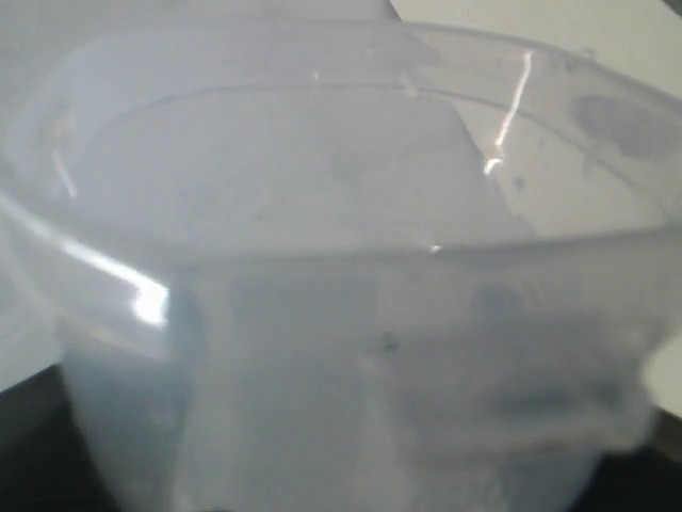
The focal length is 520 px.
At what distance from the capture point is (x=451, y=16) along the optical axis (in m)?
0.385
